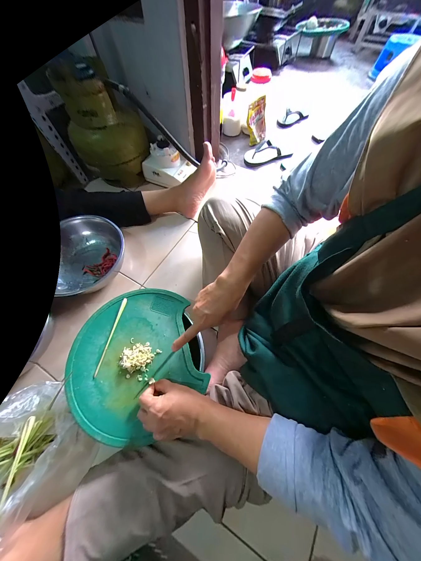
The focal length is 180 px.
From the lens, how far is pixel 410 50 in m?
0.928

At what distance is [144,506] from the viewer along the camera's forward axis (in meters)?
0.277

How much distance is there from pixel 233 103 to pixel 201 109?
0.417 m

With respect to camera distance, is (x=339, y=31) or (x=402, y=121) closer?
(x=402, y=121)

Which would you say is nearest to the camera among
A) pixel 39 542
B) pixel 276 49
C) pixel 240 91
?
pixel 39 542

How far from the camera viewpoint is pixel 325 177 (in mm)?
227

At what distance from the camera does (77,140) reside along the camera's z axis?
0.544m

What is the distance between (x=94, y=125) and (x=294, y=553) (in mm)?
1125

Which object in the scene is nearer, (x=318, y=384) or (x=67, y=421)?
(x=318, y=384)

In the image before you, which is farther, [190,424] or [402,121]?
[190,424]

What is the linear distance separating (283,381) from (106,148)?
0.797 meters

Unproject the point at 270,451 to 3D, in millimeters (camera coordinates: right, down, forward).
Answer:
(79, 223, 231)

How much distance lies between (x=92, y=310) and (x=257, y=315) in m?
0.454

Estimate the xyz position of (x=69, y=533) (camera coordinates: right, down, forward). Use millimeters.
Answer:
(-213, 382, 268)

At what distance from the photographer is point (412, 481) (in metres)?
0.161

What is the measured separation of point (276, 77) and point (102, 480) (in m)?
1.883

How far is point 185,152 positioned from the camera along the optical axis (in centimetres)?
57.2

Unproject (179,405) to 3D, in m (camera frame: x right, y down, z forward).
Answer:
(-0.050, 0.202, 0.286)

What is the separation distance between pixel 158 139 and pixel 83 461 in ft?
3.093

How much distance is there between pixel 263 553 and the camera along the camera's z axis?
0.312 m

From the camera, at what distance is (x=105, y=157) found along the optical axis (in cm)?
58.9

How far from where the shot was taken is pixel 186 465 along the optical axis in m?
0.283

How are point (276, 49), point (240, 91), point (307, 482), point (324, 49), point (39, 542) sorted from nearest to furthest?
point (307, 482), point (39, 542), point (240, 91), point (276, 49), point (324, 49)
